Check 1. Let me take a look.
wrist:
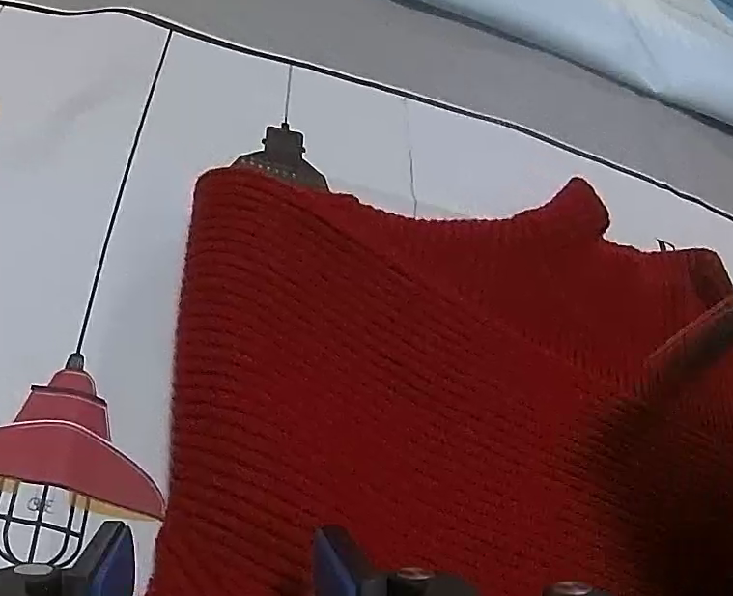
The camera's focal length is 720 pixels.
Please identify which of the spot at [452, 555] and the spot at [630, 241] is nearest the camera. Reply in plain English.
The spot at [452, 555] is nearer the lens.

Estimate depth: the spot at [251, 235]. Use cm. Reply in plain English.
Roughly 25.6 centimeters from the viewpoint.

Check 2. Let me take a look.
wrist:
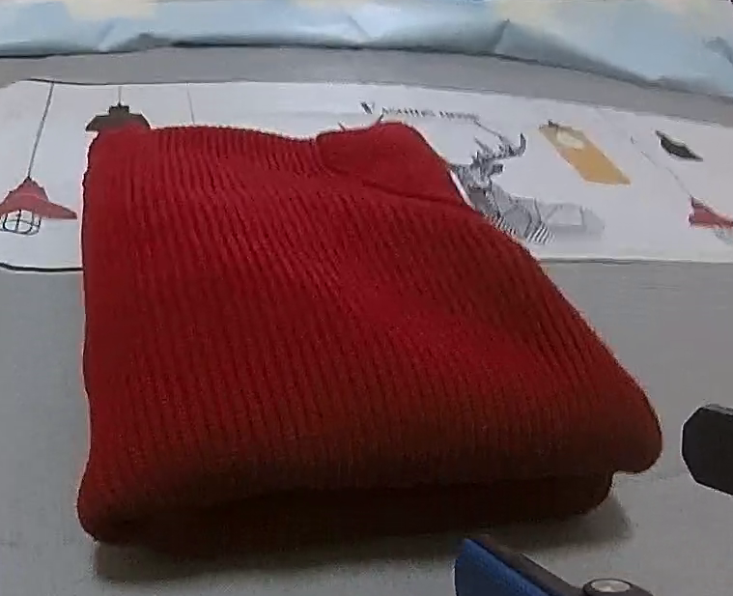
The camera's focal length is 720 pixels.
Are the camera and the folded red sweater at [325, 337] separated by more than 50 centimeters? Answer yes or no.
no

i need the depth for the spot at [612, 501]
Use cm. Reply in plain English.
Looks like 35.8 centimeters.

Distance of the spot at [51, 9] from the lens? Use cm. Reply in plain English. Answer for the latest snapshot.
80.4 centimeters, roughly.

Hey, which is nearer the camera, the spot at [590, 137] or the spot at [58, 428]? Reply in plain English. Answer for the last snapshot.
The spot at [58, 428] is nearer.

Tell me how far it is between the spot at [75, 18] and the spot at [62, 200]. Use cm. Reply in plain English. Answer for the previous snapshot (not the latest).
Approximately 13.8 centimeters.

